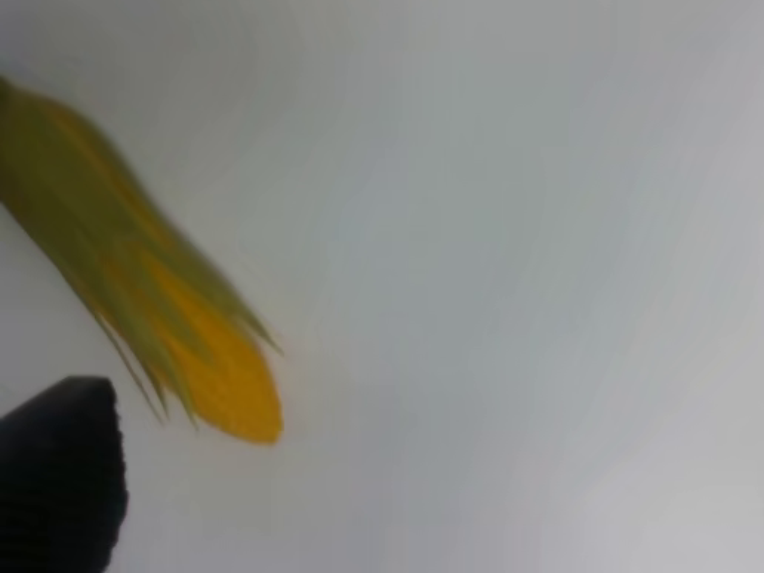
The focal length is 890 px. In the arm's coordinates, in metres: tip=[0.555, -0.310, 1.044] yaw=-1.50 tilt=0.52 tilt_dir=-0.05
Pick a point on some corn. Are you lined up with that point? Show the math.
Corn: pixel (165, 305)
Where the gripper would land: (434, 367)
Gap right in the image ~ -0.118 m
Gap up in the image ~ 0.029 m
Image right, in the arm's axes = (cos(yaw), sin(yaw)) = (cos(-1.50), sin(-1.50)) = (0.071, -0.997)
Image up, in the arm's axes = (-sin(yaw), cos(yaw)) = (0.997, 0.071)
Move = gap right * image right + gap up * image up = -0.118 * (0.071, -0.997) + 0.029 * (0.997, 0.071) = (0.021, 0.120) m
Target = tip + move = (0.555, -0.310) + (0.021, 0.120) = (0.576, -0.190) m
Length of the move = sqrt(0.021**2 + 0.120**2) = 0.122 m
Lined up (within 0.02 m)? 0.122 >= 0.02, so no
